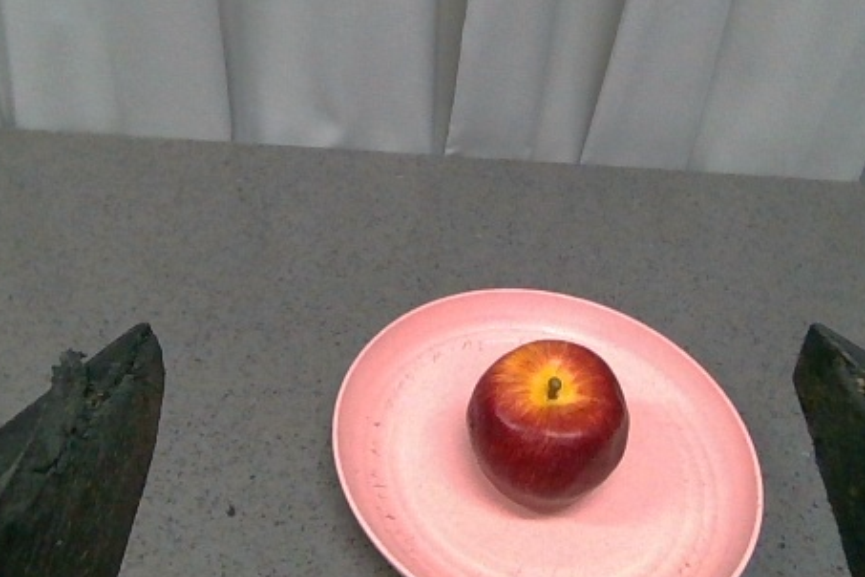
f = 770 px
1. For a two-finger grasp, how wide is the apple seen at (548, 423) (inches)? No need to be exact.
About 3 in across.
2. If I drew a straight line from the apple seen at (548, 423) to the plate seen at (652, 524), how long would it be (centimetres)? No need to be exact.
approx 9 cm
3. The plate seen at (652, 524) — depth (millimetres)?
About 393 mm.
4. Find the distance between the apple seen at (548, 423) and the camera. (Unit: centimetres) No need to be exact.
The camera is 36 cm from the apple seen at (548, 423).
